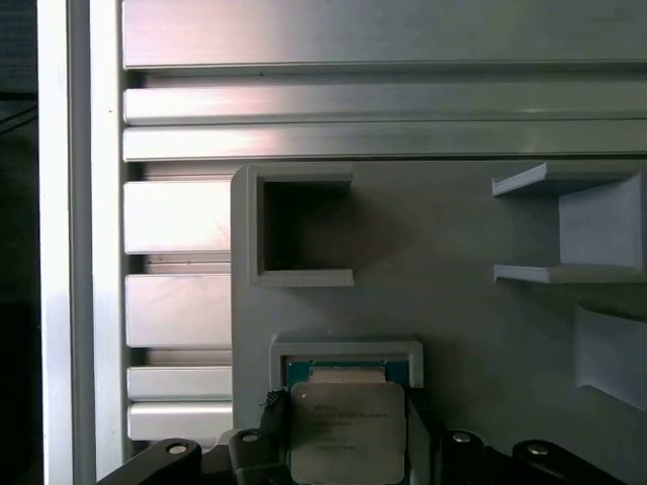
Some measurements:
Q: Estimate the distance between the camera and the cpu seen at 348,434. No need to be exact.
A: approx. 0.15 meters
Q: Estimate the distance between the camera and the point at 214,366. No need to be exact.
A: approx. 0.17 meters
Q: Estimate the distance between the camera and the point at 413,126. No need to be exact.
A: approx. 0.17 meters
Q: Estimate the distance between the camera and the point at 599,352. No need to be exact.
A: approx. 0.15 meters
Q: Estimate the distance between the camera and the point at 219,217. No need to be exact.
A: approx. 0.17 meters
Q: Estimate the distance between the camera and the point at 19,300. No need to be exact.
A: approx. 1.00 meters
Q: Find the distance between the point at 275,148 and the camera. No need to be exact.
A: approx. 0.17 meters
